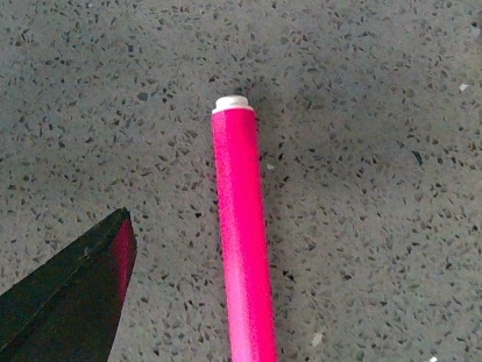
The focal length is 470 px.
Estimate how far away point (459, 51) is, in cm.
17.9
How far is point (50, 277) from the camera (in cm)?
7.5
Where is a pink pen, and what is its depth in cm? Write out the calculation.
Position in the image: (234, 118)
Edge pixels: (223, 247), (265, 244)
Apparent span = √((265 - 223)² + (247 - 244)²) = 42 px
Physical span ≈ 1.5 cm
Distance from the camera = focal length · physical span / apparent span = 470 · 1.5 / 42 = 16.8 cm
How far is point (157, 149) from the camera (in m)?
0.172
